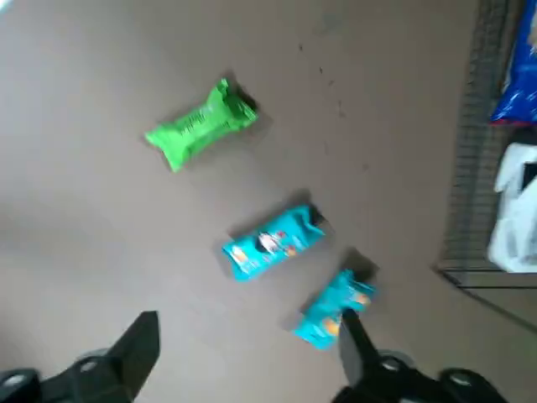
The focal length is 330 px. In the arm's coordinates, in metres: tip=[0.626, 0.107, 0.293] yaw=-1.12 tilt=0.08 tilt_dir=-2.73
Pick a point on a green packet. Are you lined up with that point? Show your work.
Green packet: at (226, 113)
Going straight down, the gripper lands at: (264, 201)
Gap right in the image ≈ -0.041 m
Gap up in the image ≈ 0.113 m
Image right, in the arm's axes = (cos(yaw), sin(yaw)) = (cos(-1.12), sin(-1.12)) = (0.436, -0.900)
Image up, in the arm's axes = (-sin(yaw), cos(yaw)) = (0.900, 0.436)
Move = gap right × image right + gap up × image up = -0.041 × (0.436, -0.900) + 0.113 × (0.900, 0.436) = (0.084, 0.086) m
Target = tip + move = (0.626, 0.107) + (0.084, 0.086) = (0.710, 0.193) m
Distance to move = √(0.084² + 0.086²) = 0.120 m
Lined up (within 0.02 m)? 0.120 ≥ 0.02, so no
